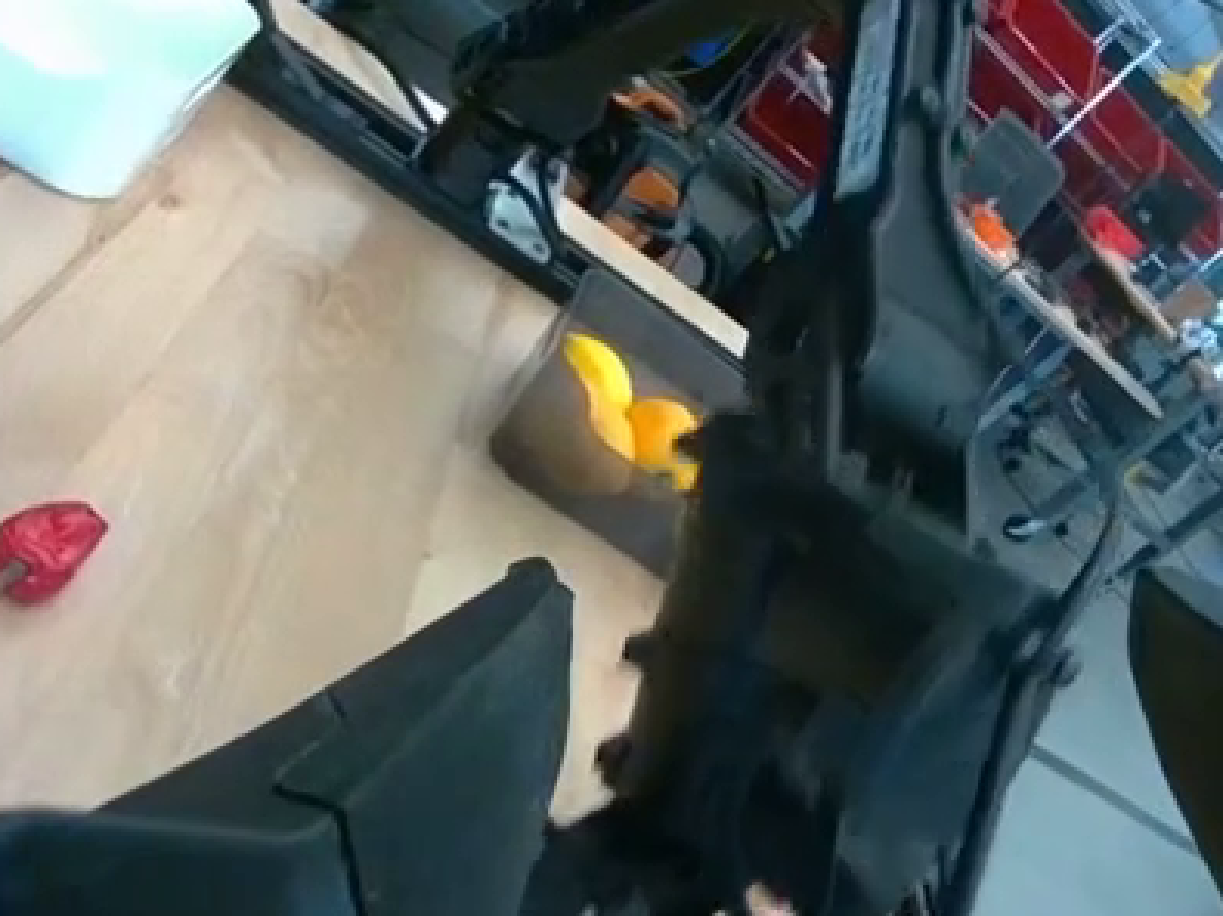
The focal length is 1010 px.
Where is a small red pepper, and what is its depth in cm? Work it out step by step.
Pixel: (47, 536)
Opposite edges: (12, 518), (71, 577)
Size in pixels = √((71 − 12)² + (577 − 518)²) = 83 px
Physical size ≈ 2.6 cm
Distance from the camera = focal length × physical size / size in pixels = 1010 × 2.6 / 83 = 31.6 cm
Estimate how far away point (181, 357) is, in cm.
45.3
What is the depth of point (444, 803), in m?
0.070
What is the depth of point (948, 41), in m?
0.364
